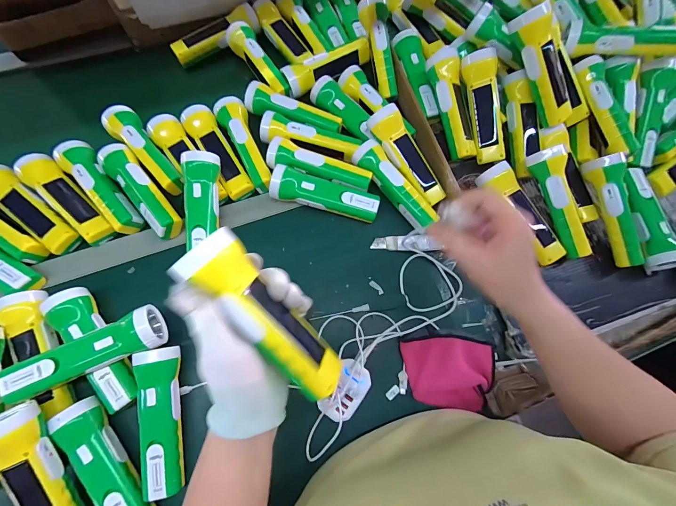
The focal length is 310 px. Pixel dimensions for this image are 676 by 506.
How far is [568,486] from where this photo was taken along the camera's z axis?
0.223 m

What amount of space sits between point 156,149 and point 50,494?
45.2 centimetres

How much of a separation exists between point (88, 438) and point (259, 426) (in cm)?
26.9

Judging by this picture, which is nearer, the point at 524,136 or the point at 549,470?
the point at 549,470

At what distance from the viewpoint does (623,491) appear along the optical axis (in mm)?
215

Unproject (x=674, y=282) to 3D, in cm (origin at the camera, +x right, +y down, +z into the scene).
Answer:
(52.7, 4.6, 49.0)

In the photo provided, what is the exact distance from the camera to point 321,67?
554 millimetres

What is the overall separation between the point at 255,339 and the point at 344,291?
0.753 feet

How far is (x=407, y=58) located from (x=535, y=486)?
1.980 feet

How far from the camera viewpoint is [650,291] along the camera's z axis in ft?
1.614

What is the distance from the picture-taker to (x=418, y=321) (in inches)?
18.07

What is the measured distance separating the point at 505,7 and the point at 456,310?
0.541m

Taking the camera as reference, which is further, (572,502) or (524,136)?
(524,136)

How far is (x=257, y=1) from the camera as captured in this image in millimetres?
604

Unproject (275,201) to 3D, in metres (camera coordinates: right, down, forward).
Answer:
(-0.101, -0.082, 0.503)

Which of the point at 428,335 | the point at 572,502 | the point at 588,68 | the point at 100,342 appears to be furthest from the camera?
the point at 588,68

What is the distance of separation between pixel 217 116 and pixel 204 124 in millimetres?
29

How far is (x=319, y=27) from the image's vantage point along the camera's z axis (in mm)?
612

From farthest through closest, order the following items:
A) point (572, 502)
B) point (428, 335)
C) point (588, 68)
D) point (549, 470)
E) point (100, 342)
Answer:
1. point (588, 68)
2. point (428, 335)
3. point (100, 342)
4. point (549, 470)
5. point (572, 502)

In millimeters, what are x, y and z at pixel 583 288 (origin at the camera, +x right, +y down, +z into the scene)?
(371, 54, 473)

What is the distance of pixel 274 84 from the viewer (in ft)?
1.796

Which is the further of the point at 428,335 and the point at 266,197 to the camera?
the point at 266,197

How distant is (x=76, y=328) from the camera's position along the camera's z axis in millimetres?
395
